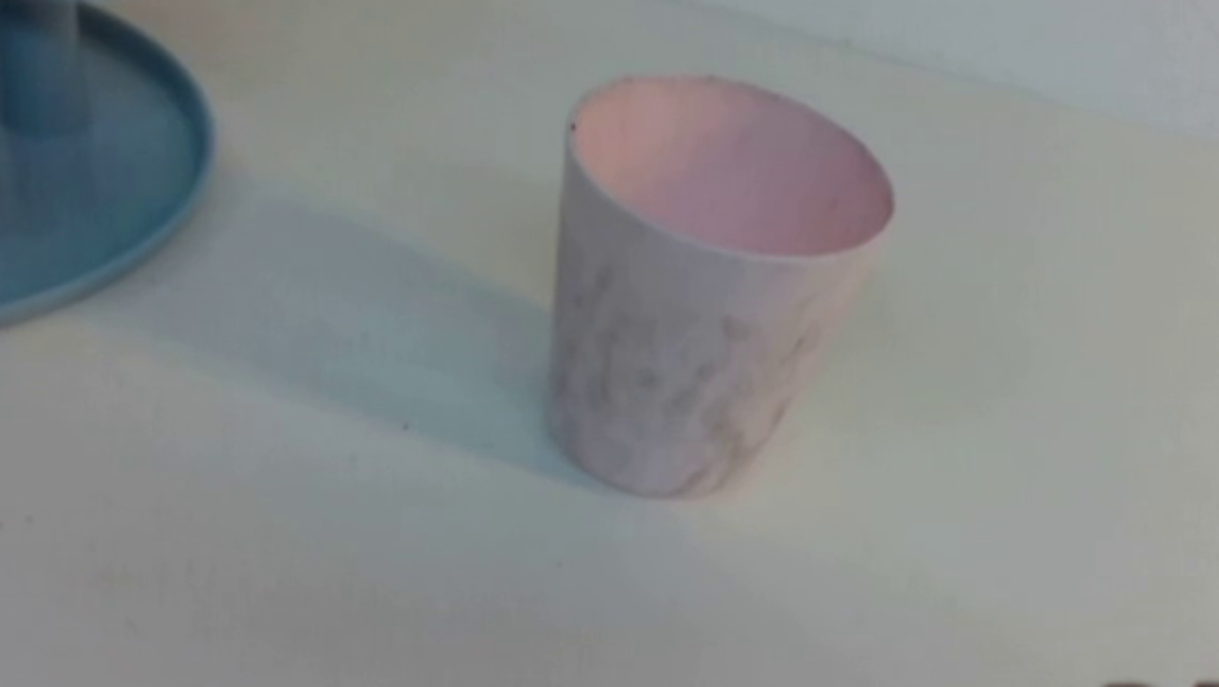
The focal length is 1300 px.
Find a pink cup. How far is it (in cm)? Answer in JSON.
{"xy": [726, 215], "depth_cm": 34.5}
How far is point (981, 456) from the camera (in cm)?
39.0
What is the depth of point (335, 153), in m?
0.42
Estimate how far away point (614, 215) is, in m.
0.27
